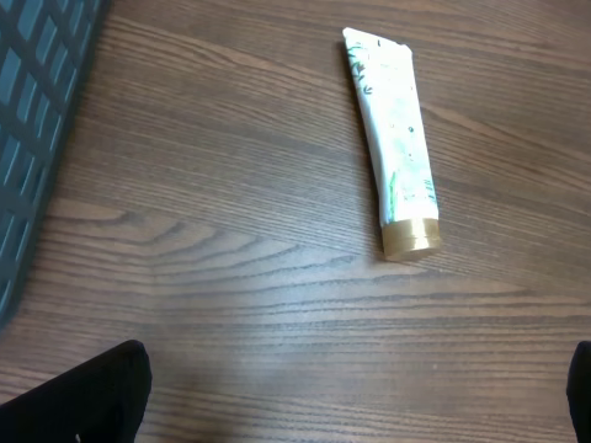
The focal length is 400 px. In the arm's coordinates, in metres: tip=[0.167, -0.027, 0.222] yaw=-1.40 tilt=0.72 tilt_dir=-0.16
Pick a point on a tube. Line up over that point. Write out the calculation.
Tube: at (379, 57)
Spot straight below the gripper: (268, 327)
Gap right in the image ≈ 0.083 m
Gap up in the image ≈ 0.234 m
Image right, in the arm's axes = (cos(yaw), sin(yaw)) = (cos(-1.40), sin(-1.40)) = (0.170, -0.985)
Image up, in the arm's axes = (-sin(yaw), cos(yaw)) = (0.985, 0.170)
Move = gap right × image right + gap up × image up = 0.083 × (0.170, -0.985) + 0.234 × (0.985, 0.170) = (0.245, -0.042) m
Target = tip + move = (0.167, -0.027) + (0.245, -0.042) = (0.412, -0.069) m
Distance to move = √(0.245² + (-0.042)²) = 0.249 m
Lined up already (within 0.02 m)? 0.249 ≥ 0.02, so no
